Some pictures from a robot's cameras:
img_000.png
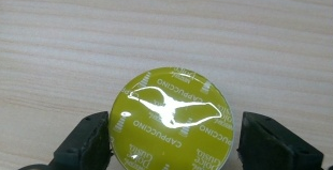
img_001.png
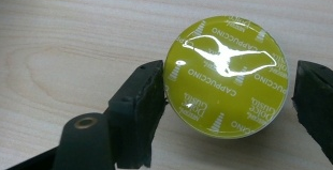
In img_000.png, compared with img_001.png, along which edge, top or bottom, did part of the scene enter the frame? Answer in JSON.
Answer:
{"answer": "top"}
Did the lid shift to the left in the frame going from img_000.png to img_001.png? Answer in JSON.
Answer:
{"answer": "no"}
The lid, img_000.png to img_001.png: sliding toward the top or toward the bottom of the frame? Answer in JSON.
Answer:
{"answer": "toward the top"}
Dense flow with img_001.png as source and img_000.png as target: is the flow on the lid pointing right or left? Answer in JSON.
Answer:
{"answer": "left"}
